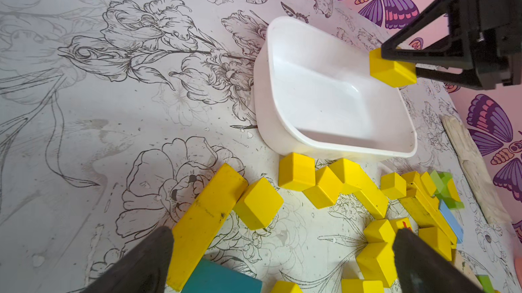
### Next target the teal block: what gripper-frame move gets the fingertips there (mm)?
Left: 46 millimetres, down: 91 millimetres and forward: 27 millimetres

### How far must the jaws travel forward to reach the level of the long yellow bar (mm)?
63 millimetres

### To center the gripper on the long yellow bar, go left or right?
Left

